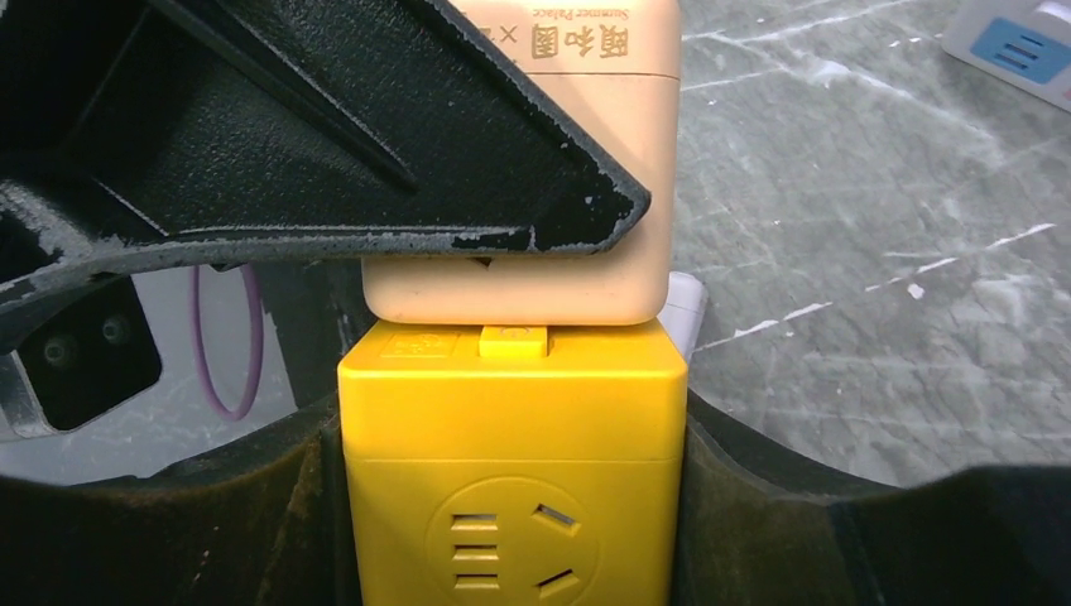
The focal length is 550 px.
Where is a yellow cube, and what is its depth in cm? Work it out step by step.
Pixel: (512, 417)
Opposite edges: (346, 462), (681, 462)
Size in the image = 681 − 346 = 335 px
Physical size ≈ 5.6 cm
Distance = focal length × physical size ÷ size in the image = 550 × 5.6 ÷ 335 = 9.2 cm
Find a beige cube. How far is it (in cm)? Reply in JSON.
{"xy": [518, 272], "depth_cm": 9.4}
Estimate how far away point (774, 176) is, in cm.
29.0
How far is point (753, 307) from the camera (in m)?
0.291
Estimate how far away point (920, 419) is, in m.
0.261
